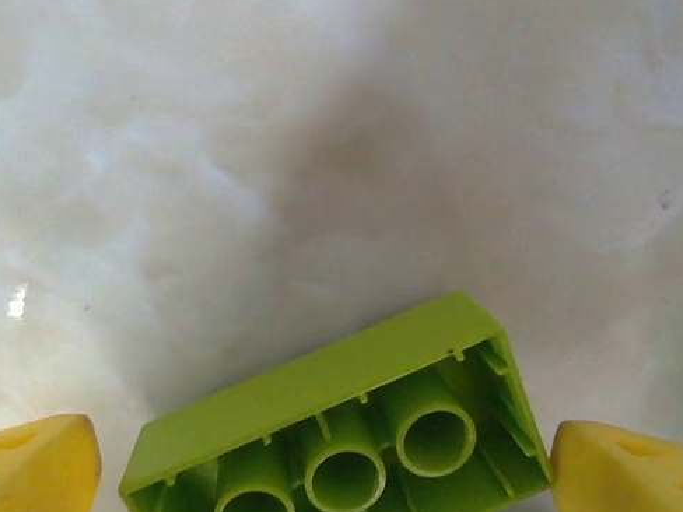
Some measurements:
Operator: Point (371, 434) — depth? (Unit: inches)
Robot: 3.7
Operator: Point (608, 58) is how far from the camera? (Unit: inches)
Robot: 4.0
Operator: i need the depth for point (603, 172)
(Unit: inches)
Robot: 4.2
Operator: Say the depth of point (203, 414). (Unit: inches)
Robot: 3.9
Operator: What's the depth of point (266, 6) in this frame? (Unit: inches)
Robot: 3.5
Operator: What's the distance from my viewpoint to point (298, 344)? (Unit: inches)
Robot: 4.1
